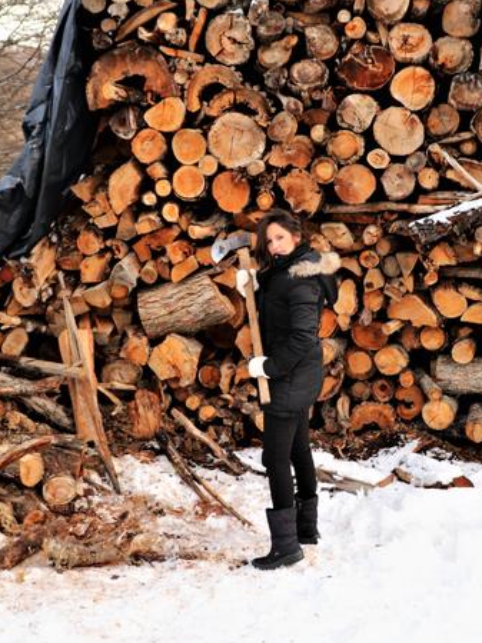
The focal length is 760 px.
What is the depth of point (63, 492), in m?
4.156
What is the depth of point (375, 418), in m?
5.062
